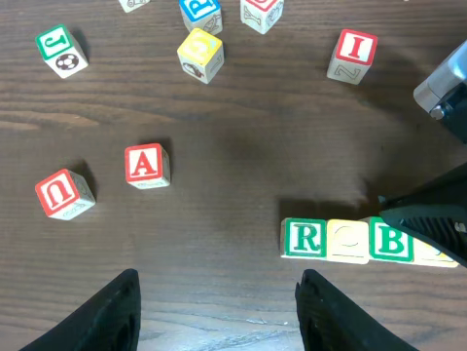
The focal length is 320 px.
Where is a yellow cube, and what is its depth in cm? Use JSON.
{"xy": [200, 54], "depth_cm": 27.3}
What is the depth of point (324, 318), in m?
0.07
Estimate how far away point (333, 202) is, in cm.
26.6
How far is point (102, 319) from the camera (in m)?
0.07
